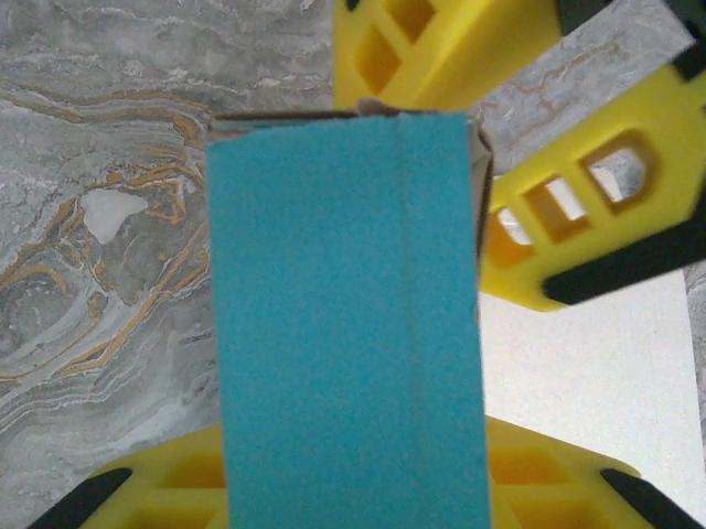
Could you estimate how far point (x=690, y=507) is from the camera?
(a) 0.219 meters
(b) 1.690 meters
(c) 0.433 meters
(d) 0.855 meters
(a) 0.219 meters
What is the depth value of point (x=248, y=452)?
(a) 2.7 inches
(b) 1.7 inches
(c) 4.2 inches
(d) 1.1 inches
(b) 1.7 inches
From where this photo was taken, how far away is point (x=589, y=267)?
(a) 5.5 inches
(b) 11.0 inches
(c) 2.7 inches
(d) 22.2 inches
(c) 2.7 inches
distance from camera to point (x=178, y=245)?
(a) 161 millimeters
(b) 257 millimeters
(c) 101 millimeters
(a) 161 millimeters
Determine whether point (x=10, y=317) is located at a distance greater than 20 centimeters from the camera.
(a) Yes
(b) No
(b) No
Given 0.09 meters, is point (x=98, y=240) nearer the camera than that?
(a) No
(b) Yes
(a) No
